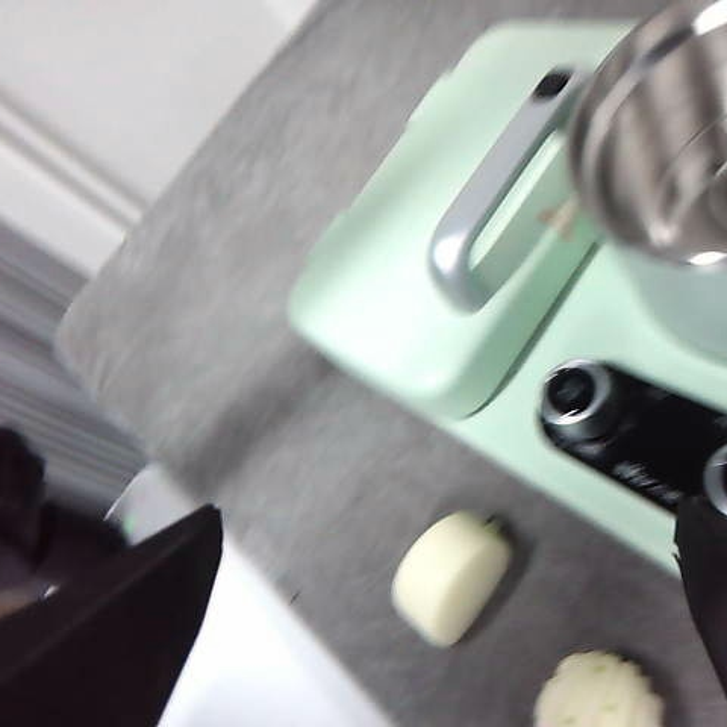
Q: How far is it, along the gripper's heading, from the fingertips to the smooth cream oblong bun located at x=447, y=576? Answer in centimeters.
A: 17.2 centimeters
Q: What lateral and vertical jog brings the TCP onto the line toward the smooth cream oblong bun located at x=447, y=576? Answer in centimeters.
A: left: 0.1 centimeters, down: 14.9 centimeters
